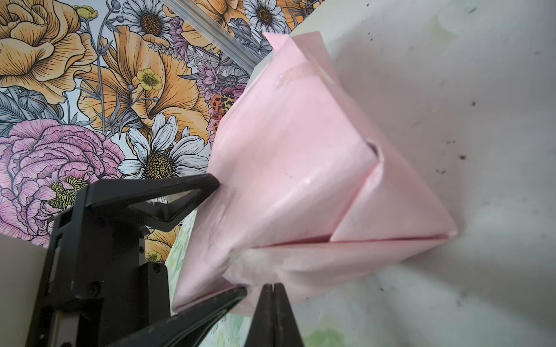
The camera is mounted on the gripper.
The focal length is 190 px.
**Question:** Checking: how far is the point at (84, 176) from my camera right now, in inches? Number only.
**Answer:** 21.8

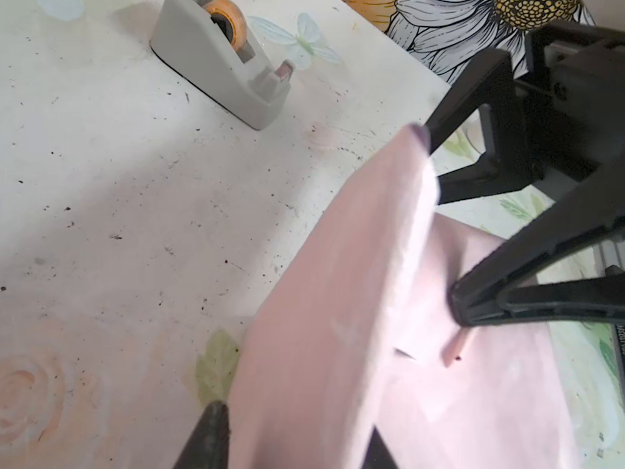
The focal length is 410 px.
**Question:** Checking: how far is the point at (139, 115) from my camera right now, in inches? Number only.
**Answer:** 11.1

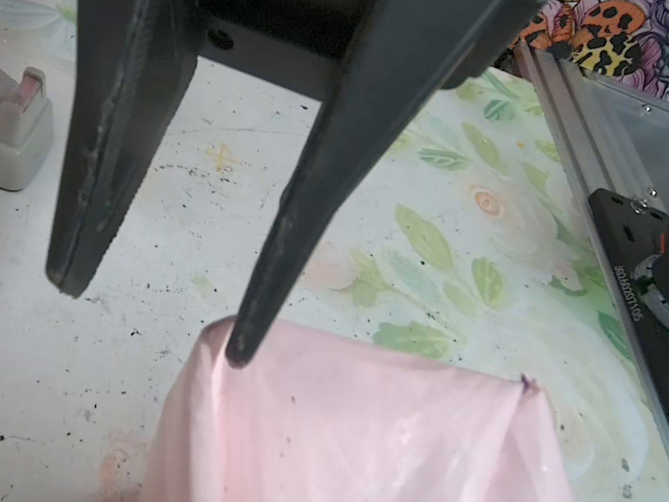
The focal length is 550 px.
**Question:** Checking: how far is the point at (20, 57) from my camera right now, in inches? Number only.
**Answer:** 12.5

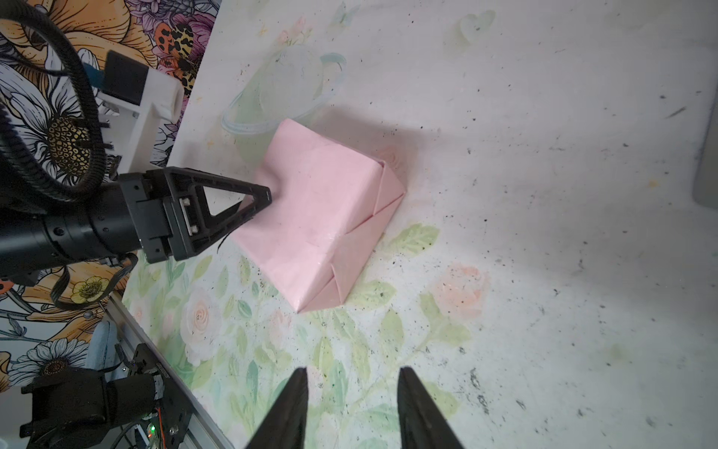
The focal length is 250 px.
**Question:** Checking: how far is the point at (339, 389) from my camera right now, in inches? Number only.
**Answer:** 10.5

